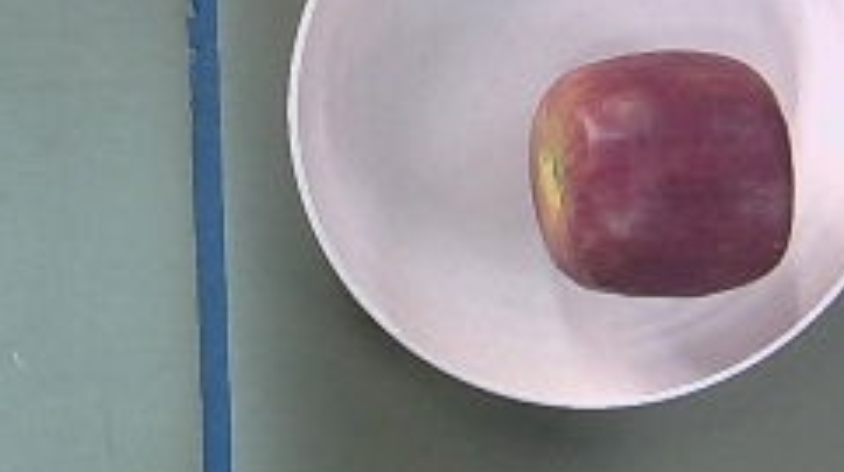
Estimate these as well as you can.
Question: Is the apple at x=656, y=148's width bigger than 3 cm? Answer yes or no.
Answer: yes

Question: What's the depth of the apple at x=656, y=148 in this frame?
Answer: approx. 46.2 cm

